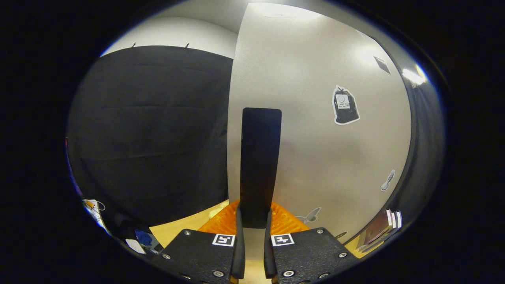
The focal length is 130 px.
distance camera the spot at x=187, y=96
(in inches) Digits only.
32.5

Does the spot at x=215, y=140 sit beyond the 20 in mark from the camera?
Yes.

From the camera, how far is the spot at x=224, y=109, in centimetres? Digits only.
107.9

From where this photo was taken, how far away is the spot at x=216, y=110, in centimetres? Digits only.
102.9

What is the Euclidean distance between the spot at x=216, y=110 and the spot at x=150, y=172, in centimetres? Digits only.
78.0

